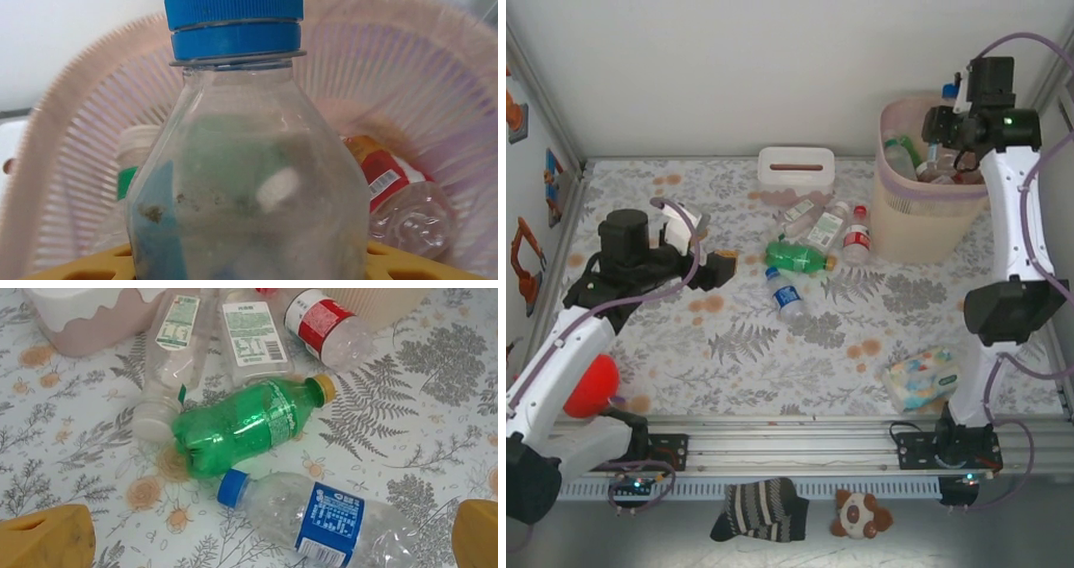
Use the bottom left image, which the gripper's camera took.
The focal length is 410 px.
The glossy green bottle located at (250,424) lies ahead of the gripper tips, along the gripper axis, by 22.7 centimetres.
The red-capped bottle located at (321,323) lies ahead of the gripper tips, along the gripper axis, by 34.2 centimetres.
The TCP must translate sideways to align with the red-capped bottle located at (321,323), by 5.4 centimetres right.
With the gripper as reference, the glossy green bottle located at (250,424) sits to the left.
